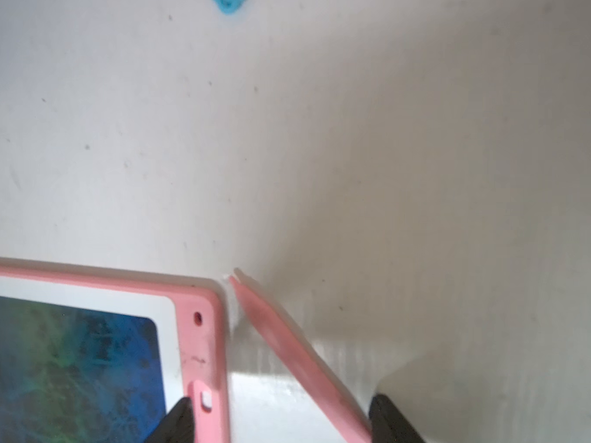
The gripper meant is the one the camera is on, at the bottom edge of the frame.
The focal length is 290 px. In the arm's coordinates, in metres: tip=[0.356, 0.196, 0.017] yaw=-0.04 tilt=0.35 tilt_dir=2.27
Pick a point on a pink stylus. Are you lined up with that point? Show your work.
Pink stylus: at (315, 376)
Going straight down, the gripper lands at: (284, 400)
Error right in the image: about 0.010 m
Error up in the image: about 0.011 m
Image right, in the arm's axes = (cos(yaw), sin(yaw)) = (cos(-0.04), sin(-0.04)) = (0.999, -0.040)
Image up, in the arm's axes = (-sin(yaw), cos(yaw)) = (0.040, 0.999)
Move = error right * image right + error up * image up = 0.010 * (0.999, -0.040) + 0.011 * (0.040, 0.999) = (0.010, 0.011) m
New position = tip + move = (0.356, 0.196) + (0.010, 0.011) = (0.366, 0.207) m
Distance to move = sqrt(0.010^2 + 0.011^2) = 0.015 m
Lined up (within 0.02 m)? 0.015 < 0.02, so yes
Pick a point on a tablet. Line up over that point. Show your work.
Tablet: at (22, 372)
Going straight down, the gripper lands at: (284, 400)
Error right in the image: about -0.124 m
Error up in the image: about -0.011 m, after correcting for the viewing angle (in raw pixels, the point is above the landing spot)
Image right, in the arm's axes = (cos(yaw), sin(yaw)) = (cos(-0.04), sin(-0.04)) = (0.999, -0.040)
Image up, in the arm's axes = (-sin(yaw), cos(yaw)) = (0.040, 0.999)
Move = error right * image right + error up * image up = -0.124 * (0.999, -0.040) + (-0.011) * (0.040, 0.999) = (-0.124, -0.006) m
New position = tip + move = (0.356, 0.196) + (-0.124, -0.006) = (0.232, 0.190) m
Distance to move = sqrt((-0.124)^2 + (-0.006)^2) = 0.124 m
Already lined up (within 0.02 m)? 0.124 >= 0.02, so no
